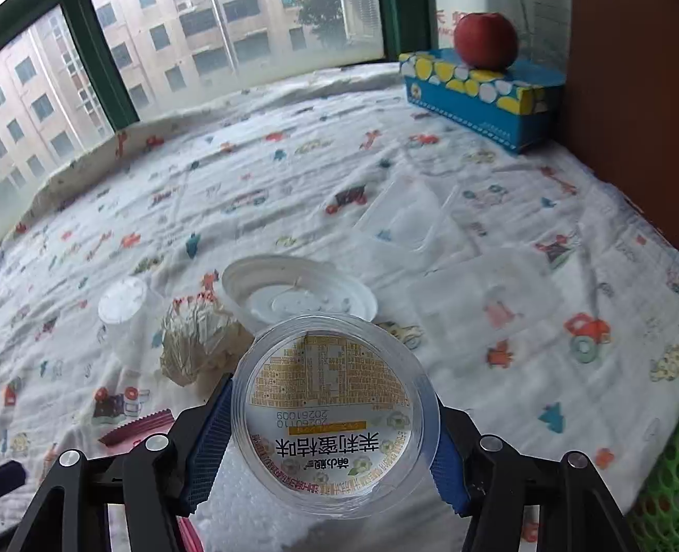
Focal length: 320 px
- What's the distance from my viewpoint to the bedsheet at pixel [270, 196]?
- It's about 32.1 cm away.
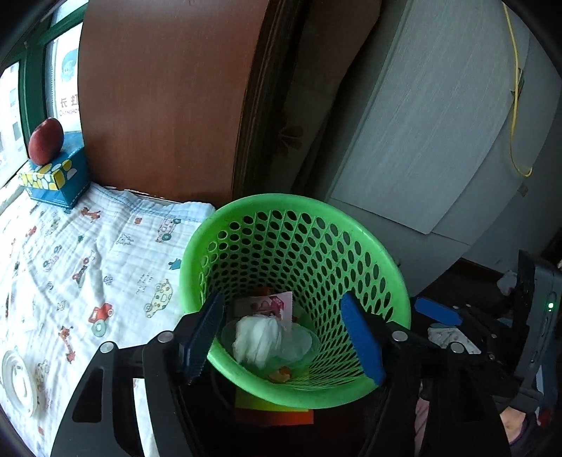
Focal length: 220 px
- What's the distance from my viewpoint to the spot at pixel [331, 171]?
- It's about 54.3 cm away.
